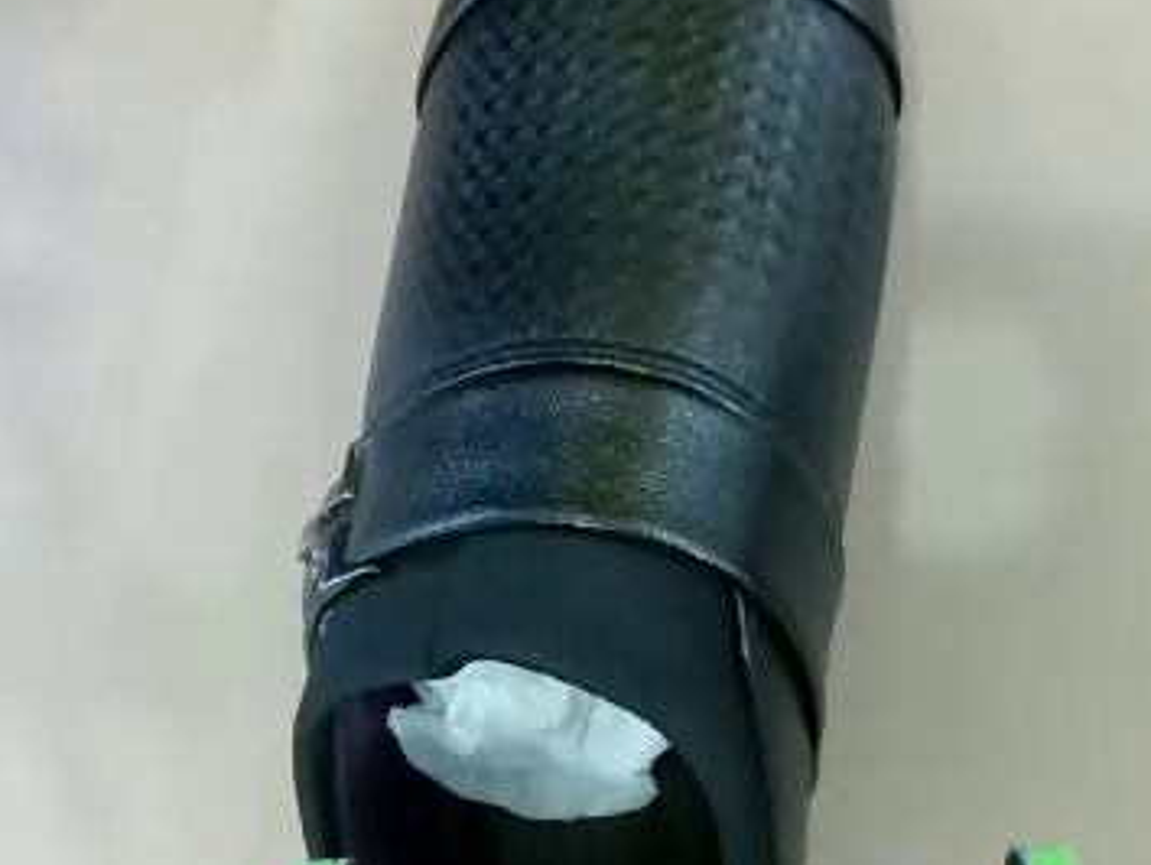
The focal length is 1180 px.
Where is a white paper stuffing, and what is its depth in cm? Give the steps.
Location: (541, 733)
Opposite edges: (413, 705), (656, 786)
Apparent size = sqrt((656 - 413)^2 + (786 - 705)^2) = 256 px
Real size ≈ 3.3 cm
Depth = focal length * real size / apparent size = 1180 * 3.3 / 256 = 15.2 cm
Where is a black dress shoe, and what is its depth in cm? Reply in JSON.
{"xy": [651, 294], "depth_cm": 14.8}
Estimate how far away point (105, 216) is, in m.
0.245
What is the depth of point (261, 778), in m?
0.257
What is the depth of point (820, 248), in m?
0.161
